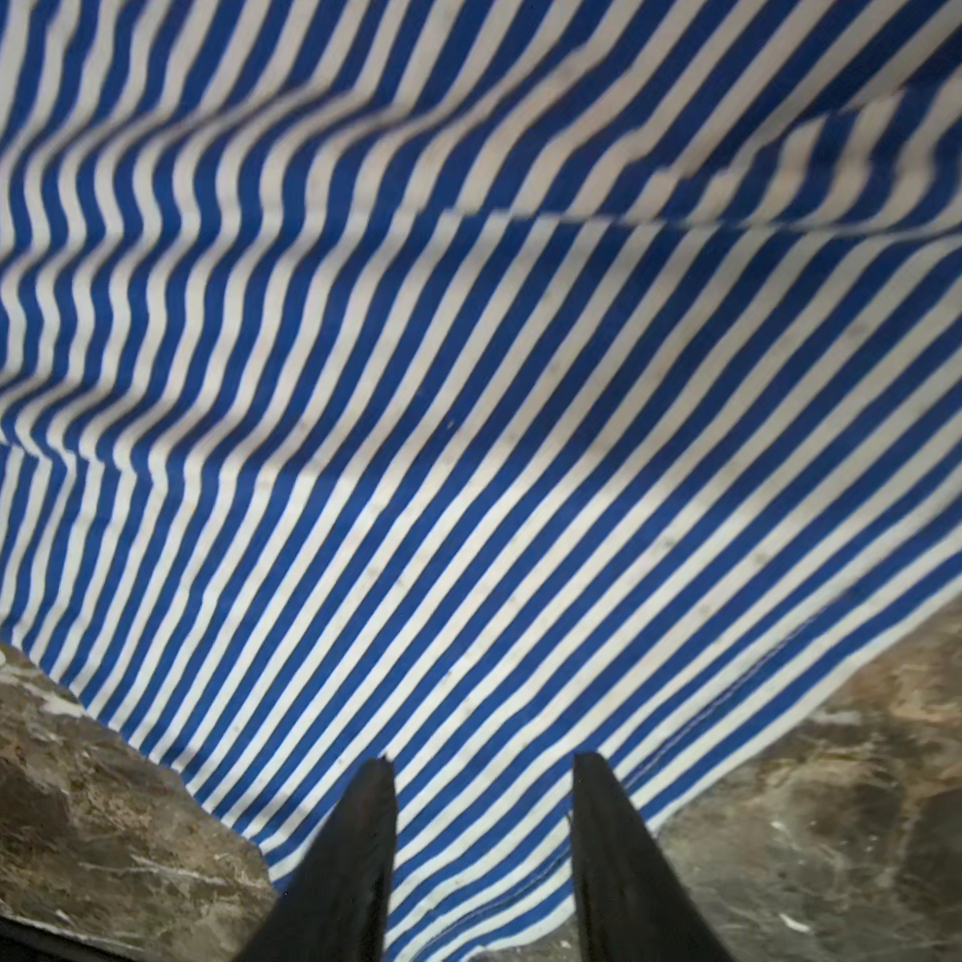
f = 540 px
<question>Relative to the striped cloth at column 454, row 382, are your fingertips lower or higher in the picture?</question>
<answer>lower</answer>
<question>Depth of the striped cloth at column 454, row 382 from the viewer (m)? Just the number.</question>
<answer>0.132</answer>
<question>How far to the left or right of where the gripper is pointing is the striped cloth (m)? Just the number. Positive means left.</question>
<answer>0.008</answer>
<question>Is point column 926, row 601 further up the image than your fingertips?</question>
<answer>yes</answer>
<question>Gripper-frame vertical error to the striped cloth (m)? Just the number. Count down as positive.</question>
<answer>-0.048</answer>
